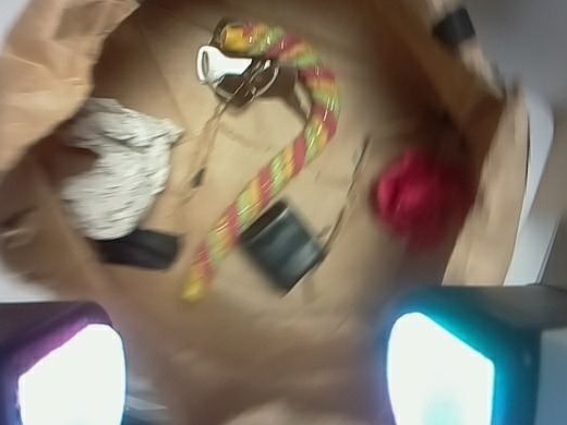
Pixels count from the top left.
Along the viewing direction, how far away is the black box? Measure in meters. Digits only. 0.229
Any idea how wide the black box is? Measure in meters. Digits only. 0.041
